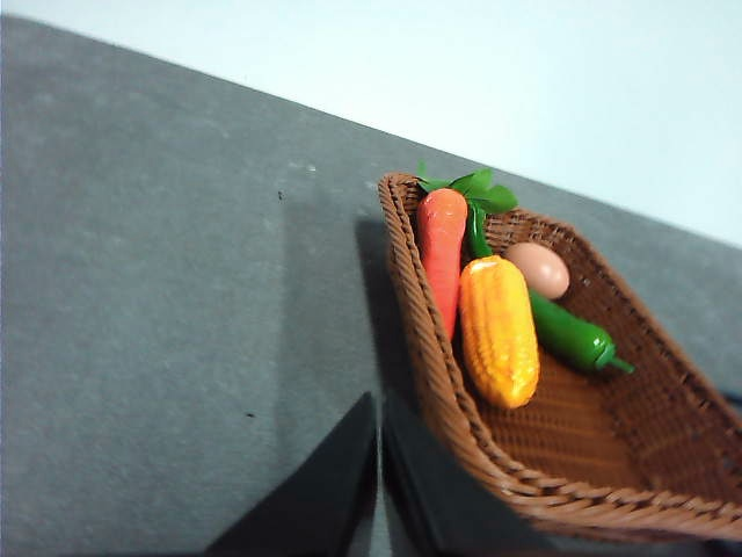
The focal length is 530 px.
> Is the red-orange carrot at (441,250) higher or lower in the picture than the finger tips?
The red-orange carrot at (441,250) is higher in the picture.
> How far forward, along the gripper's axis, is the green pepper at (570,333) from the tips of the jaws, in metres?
Looks like 0.227 metres.
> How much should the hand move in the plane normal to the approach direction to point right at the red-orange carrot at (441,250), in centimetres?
Shift 4.2 centimetres right and 4.0 centimetres down.
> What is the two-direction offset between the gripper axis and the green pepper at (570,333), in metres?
It's 0.133 metres right and 0.094 metres down.
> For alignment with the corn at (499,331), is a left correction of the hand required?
no
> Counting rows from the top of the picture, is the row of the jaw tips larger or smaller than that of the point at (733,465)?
The row number is smaller for the jaw tips.
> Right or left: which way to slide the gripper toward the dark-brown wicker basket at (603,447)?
Going by the photo, right.
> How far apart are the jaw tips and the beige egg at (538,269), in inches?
13.1 inches from the fingertips.
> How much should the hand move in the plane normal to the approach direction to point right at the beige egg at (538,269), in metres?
The gripper should go 0.128 metres right and 0.072 metres down.
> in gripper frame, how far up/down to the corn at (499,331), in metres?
The up/down offset of the corn at (499,331) from the tool axis, in the gripper's own frame, is 0.065 metres down.
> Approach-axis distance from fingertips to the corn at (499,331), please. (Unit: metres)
0.171 metres.
